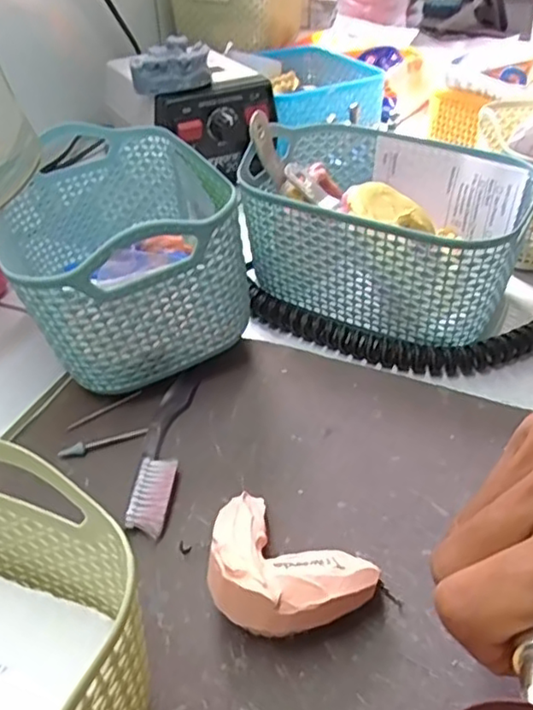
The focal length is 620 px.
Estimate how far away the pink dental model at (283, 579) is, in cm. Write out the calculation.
Opposite edges: (218, 513), (369, 601)
Physical size: about 6.7 cm
Size in the image = sqrt((369 - 218)^2 + (601 - 513)^2) = 175 px
Depth = focal length * physical size / size in the image = 620 * 6.7 / 175 = 23.7 cm
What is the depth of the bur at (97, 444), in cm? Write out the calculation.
Opposite edges: (58, 457), (145, 428)
Physical size: about 4.5 cm
Size in the image = sqrt((145 - 58)^2 + (457 - 428)^2) = 92 px
Depth = focal length * physical size / size in the image = 620 * 4.5 / 92 = 30.3 cm
